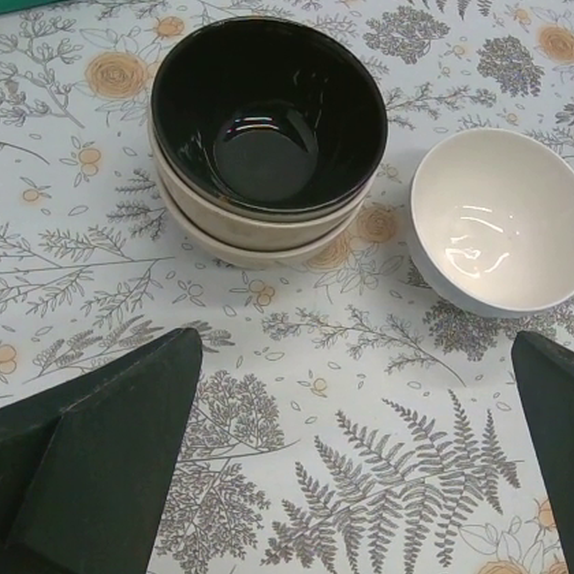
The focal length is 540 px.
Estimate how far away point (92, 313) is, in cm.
30.7
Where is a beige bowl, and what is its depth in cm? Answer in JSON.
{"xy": [254, 235], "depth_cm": 25.4}
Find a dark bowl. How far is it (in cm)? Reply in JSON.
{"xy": [269, 116], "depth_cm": 29.8}
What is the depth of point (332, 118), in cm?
29.3
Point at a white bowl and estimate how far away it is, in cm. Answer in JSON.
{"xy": [503, 242], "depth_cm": 35.1}
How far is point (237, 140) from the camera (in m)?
0.291
